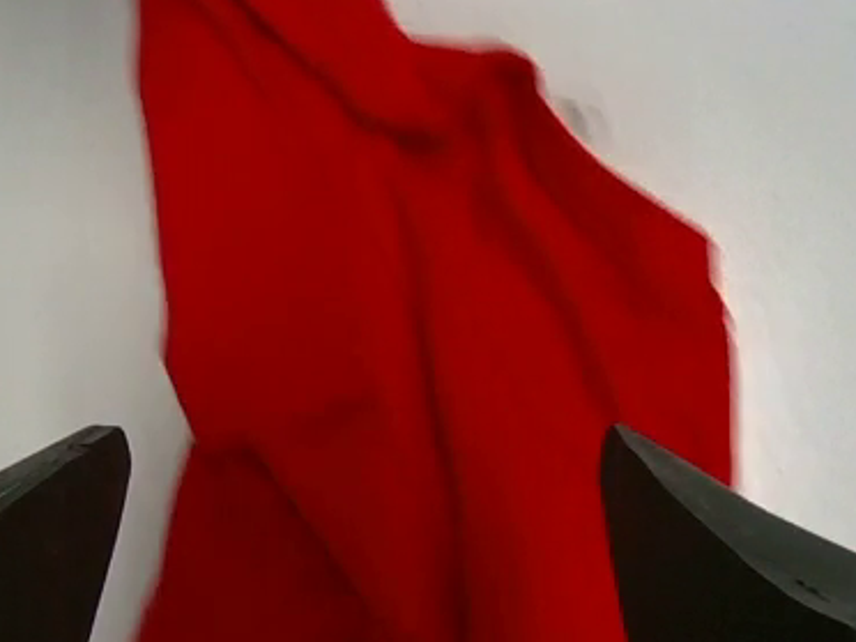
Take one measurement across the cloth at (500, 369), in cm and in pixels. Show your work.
Real size ≈ 18.2 cm
Opposite edges: (170, 366), (729, 372)
Size in pixels = √((729 − 170)² + (372 − 366)²) = 559 px
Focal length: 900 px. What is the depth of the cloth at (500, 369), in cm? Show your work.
Depth = focal length × real size ÷ size in pixels = 900 × 18.2 ÷ 559 = 29.3 cm
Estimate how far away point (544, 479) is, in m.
0.292
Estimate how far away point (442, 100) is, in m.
0.313
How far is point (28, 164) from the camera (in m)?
0.348
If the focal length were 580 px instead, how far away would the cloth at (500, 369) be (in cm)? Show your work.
Depth = focal length × real size ÷ size in pixels = 580 × 18.2 ÷ 559 = 18.9 cm
